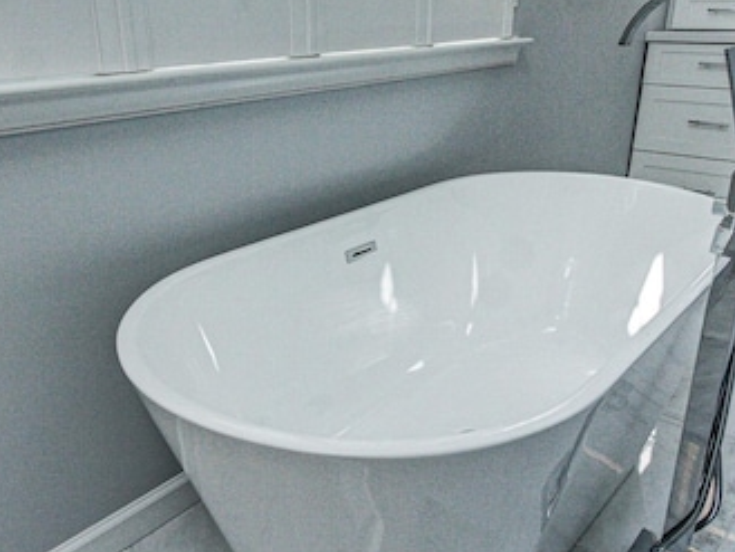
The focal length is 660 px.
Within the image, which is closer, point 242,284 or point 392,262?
point 242,284

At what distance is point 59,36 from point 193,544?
1026mm

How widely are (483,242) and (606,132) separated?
4.38 feet

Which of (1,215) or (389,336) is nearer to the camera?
(1,215)

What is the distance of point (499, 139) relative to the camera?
224 centimetres

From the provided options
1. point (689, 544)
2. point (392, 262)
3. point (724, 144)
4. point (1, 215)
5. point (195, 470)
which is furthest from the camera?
point (724, 144)

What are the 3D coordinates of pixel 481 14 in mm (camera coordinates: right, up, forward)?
(336, 777, 1977)

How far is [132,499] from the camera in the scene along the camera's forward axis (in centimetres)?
138

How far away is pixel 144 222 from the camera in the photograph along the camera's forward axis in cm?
126

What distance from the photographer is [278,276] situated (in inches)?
54.4

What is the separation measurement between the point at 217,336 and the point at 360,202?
2.11 ft

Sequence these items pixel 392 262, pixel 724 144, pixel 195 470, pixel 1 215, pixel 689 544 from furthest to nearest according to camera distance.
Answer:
pixel 724 144, pixel 392 262, pixel 689 544, pixel 1 215, pixel 195 470

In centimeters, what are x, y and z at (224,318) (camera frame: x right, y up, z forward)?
(-28, -8, 127)

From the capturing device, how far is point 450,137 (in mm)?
2017

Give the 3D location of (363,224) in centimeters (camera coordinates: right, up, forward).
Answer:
(-1, 12, 158)

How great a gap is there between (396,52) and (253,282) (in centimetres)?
73

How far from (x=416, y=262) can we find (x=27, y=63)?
1007 mm

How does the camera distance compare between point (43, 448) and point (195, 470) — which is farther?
point (43, 448)

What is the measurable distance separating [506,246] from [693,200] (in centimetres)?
50

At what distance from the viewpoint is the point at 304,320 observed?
1458mm

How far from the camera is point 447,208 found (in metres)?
1.81

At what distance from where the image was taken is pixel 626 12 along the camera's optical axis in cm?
276

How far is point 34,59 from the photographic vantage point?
1044 mm
